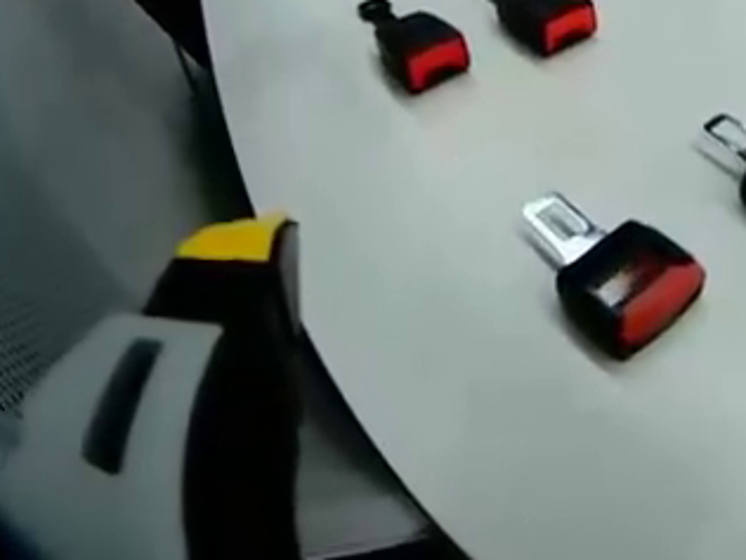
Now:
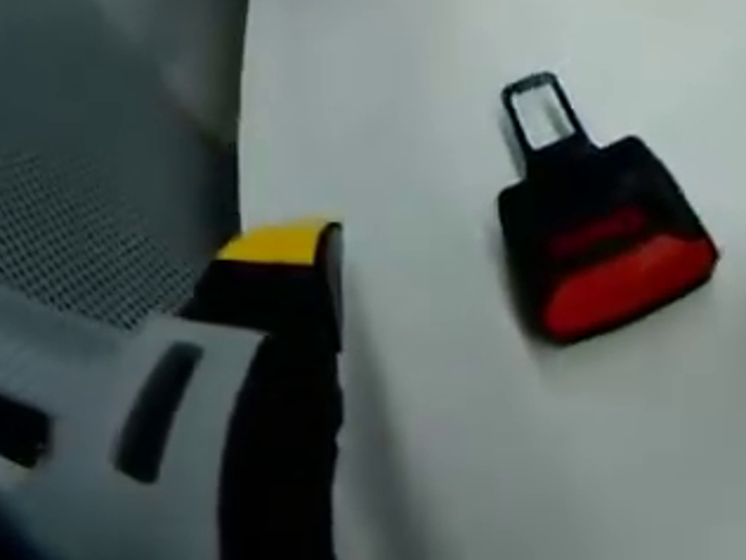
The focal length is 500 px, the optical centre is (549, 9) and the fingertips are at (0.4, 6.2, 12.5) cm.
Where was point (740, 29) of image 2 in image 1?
[660, 142]
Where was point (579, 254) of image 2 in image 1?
[628, 289]
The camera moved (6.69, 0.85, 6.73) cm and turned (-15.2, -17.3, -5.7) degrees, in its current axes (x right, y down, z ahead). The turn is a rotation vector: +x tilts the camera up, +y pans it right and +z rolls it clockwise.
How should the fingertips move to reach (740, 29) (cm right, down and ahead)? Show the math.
In image 1: (660, 142)
Lens distortion: small
Corrected for the turn = (660, 142) rotated by (15.2, 17.3, 5.7) degrees = (819, 32)
Parallax in x = 819 − 740 = 79 px
Pixels from centre = 819 − 549 = 270 px
Depth = (focal length × move right − pixels from centre × move ahead) ÷ parallax = (500 × 6.69 − 270 × 6.73) ÷ 79 = (3345 − 1817.1) ÷ 79 = 1527.9 ÷ 79 = 19.3 cm
Right of the camera ≈ 7.7 cm
Down from the camera ≈ 0.8 cm
Offset = (right, down, depth) − fingertips = (7.7, 0.8, 19.3) − (0.4, 6.2, 12.5) = (7.3, -5.4, 6.8) cm
If I closed now, would that point be between the fingertips? no
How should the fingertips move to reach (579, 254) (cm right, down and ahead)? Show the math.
In image 1: (628, 289)
Lens distortion: significant, but it mostly cancels in the depth
Corrected for the turn = (628, 289) rotated by (15.2, 17.3, 5.7) degrees = (755, 163)
Parallax in x = 755 − 579 = 176 px
Pixels from centre = 755 − 549 = 206 px
Depth = (focal length × move right − pixels from centre × move ahead) ÷ parallax = (500 × 6.69 − 206 × 6.73) ÷ 176 = (3345 − 1386.38) ÷ 176 = 1958.62 ÷ 176 = 11.1 cm
Right of the camera ≈ 0.7 cm
Down from the camera ≈ 5.9 cm
Offset = (right, down, depth) − fingertips = (0.7, 5.9, 11.1) − (0.4, 6.2, 12.5) = (0.3, -0.3, -1.4) cm
If I closed now, would that point be between the fingertips? yes
